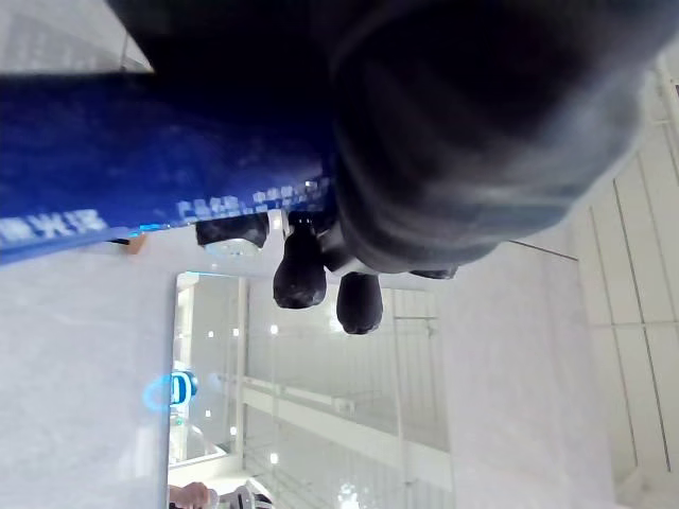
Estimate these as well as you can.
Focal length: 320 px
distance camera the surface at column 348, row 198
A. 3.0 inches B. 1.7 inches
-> A
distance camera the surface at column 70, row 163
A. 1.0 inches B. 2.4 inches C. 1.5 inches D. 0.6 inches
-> B
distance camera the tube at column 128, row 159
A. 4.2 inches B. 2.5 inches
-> B
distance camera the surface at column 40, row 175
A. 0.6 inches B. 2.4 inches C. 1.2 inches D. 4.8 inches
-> B
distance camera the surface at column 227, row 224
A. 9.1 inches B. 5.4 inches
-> B
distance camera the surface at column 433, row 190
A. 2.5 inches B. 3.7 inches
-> A
